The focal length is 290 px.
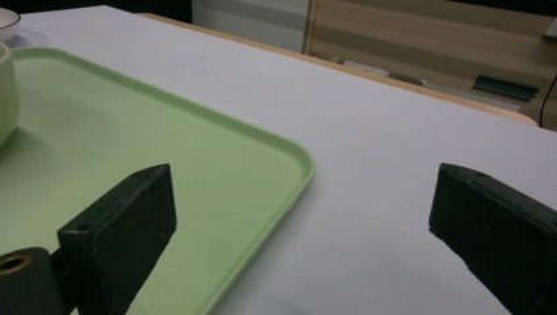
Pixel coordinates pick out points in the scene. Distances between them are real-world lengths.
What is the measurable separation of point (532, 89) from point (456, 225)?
139.8cm

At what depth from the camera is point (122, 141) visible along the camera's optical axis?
0.742ft

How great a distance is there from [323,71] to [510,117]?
0.873 feet

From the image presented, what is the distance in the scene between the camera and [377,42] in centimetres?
127.9

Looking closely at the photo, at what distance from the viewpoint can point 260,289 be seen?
14.2 centimetres

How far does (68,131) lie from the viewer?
22.9cm

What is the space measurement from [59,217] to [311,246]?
0.146 m

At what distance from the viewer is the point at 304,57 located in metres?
0.516

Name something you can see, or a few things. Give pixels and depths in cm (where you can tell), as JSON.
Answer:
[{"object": "bowl", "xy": [5, 92]}, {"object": "tray", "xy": [132, 131], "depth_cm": 23.7}, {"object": "white mat", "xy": [368, 171], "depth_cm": 22.8}]

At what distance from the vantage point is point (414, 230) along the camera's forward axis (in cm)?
18.3

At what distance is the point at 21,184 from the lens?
179mm

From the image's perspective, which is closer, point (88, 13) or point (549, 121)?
point (88, 13)

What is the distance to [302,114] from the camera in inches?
11.61

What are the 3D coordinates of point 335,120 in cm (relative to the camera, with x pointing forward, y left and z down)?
(29.3, -5.9, -3.8)

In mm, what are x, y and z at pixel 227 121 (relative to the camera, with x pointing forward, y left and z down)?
(252, 44, -31)

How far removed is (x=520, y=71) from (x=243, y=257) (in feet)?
4.567

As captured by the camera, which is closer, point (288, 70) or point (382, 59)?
point (288, 70)

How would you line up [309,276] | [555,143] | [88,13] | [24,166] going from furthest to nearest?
[88,13]
[555,143]
[24,166]
[309,276]
